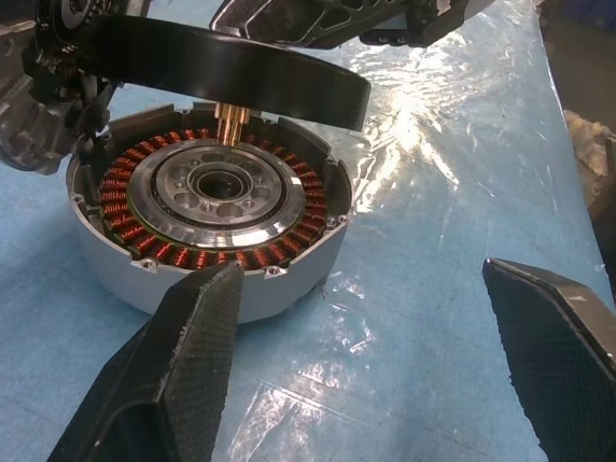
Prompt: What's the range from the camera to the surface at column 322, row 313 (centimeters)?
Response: 14.5 centimeters

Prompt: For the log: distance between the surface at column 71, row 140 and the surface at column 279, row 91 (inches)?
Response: 2.4 inches

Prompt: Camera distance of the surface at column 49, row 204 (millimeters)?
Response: 162 millimeters

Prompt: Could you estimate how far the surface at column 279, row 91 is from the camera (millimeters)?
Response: 103 millimeters

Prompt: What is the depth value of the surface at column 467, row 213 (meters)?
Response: 0.201 meters

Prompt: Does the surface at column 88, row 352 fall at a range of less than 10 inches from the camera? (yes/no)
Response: Yes

